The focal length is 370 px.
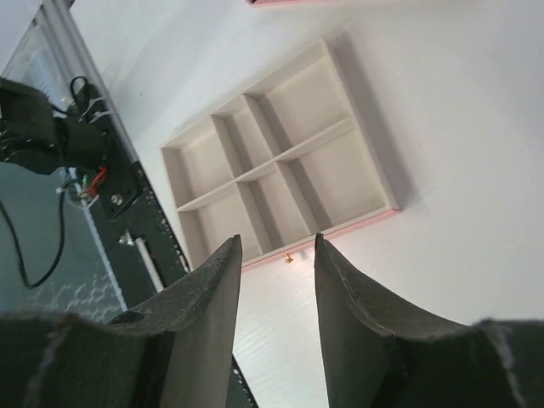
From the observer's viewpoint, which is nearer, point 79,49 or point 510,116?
point 510,116

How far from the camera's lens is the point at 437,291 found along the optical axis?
0.955ft

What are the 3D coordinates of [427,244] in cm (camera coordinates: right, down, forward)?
(12.7, 3.3, 29.6)

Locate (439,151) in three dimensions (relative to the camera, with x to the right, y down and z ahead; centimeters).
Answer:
(13.6, -4.2, 29.3)

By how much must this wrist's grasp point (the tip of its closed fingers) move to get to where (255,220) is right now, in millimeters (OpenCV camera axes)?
(-18, -1, 211)

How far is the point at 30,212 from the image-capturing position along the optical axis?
61.4 cm

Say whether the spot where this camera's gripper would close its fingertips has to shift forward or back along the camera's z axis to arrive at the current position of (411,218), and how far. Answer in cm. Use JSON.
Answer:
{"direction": "forward", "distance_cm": 15.4}

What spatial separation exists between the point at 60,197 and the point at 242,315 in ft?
1.195

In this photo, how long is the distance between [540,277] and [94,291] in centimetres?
51.8

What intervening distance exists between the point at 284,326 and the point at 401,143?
207 millimetres

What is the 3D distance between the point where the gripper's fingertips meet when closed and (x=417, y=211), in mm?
193

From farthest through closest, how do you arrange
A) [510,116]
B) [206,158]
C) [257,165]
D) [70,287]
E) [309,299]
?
1. [70,287]
2. [206,158]
3. [257,165]
4. [309,299]
5. [510,116]

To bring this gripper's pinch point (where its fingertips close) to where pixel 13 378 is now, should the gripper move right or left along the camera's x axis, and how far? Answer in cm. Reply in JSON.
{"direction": "left", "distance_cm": 2.3}

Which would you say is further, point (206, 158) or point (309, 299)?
point (206, 158)

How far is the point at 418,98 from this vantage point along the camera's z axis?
0.303 m

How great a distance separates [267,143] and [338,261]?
0.249 metres

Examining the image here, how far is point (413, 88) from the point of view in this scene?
30.5 cm

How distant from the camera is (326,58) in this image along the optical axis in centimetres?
34.3

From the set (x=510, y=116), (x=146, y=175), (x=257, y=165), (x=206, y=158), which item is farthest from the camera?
(x=146, y=175)

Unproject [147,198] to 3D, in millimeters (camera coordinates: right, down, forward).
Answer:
(-158, -7, 470)

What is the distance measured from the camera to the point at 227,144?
38.2cm

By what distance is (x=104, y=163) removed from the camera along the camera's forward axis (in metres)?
0.499

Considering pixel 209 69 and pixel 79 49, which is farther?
pixel 79 49

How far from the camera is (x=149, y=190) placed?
469 millimetres

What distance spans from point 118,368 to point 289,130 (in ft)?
1.092

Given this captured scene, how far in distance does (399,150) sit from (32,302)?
616mm

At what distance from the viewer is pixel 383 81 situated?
318mm
